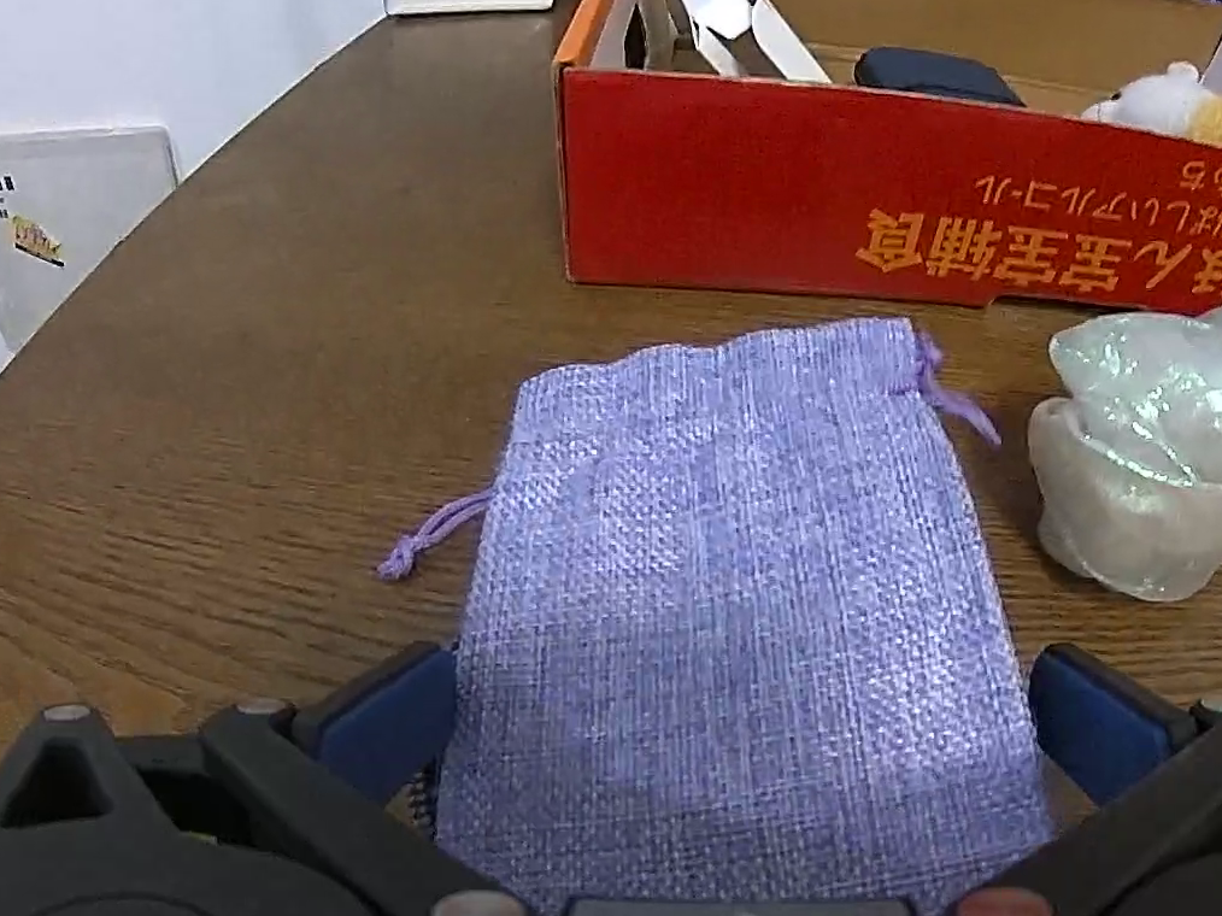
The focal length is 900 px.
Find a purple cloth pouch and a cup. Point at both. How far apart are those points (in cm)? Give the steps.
Purple cloth pouch: pixel (738, 591), depth ≈ 14.8 cm
Cup: pixel (1168, 457), depth ≈ 16.6 cm
Offset in the image plane ≈ 8.8 cm
Depth offset = 16.6 − 14.8 = 1.8 cm
Straight-line distance = √(offset in the image plane² + depth offset²) = √(8.8² + 1.8²) = 9.0 cm
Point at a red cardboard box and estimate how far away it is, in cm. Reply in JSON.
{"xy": [992, 228], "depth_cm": 25.0}
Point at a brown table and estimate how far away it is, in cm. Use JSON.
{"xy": [209, 398], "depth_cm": 22.1}
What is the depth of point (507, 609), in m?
0.149
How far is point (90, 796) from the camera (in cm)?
7.2
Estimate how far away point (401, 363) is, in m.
0.237
